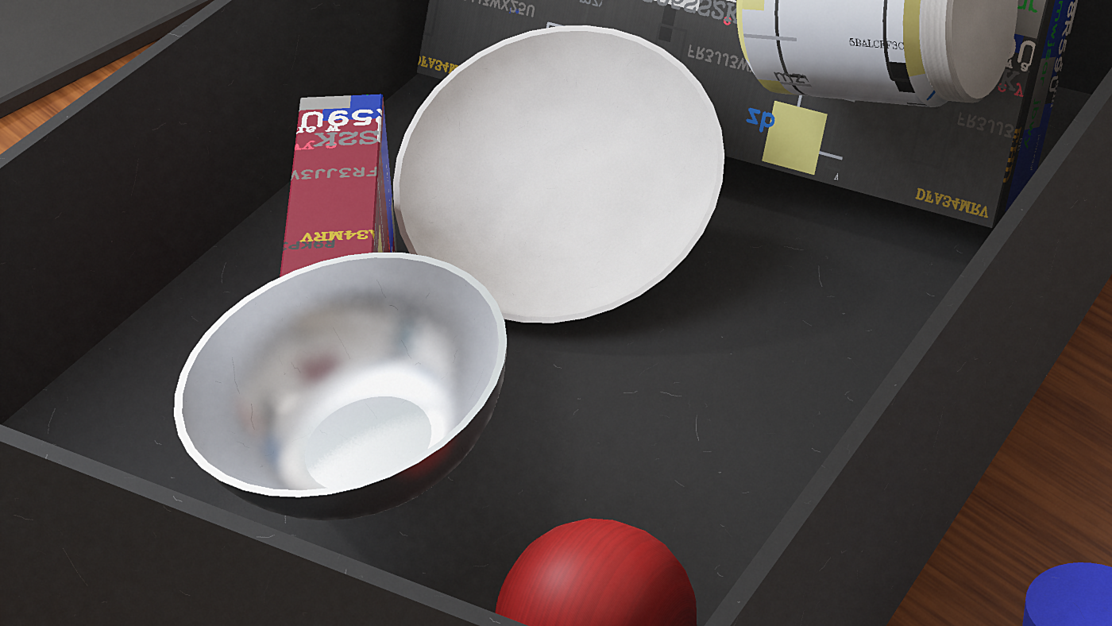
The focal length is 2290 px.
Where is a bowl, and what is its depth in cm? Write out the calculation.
Pixel: (344, 385)
Edge pixels: (197, 462), (499, 311)
Size in pixels = √((499 − 197)² + (462 − 311)²) = 338 px
Physical size ≈ 12.6 cm
Depth = focal length × physical size ÷ size in pixels = 2290 × 12.6 ÷ 338 = 85.4 cm
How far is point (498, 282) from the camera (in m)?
1.082
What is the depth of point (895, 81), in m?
1.001
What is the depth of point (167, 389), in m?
1.029
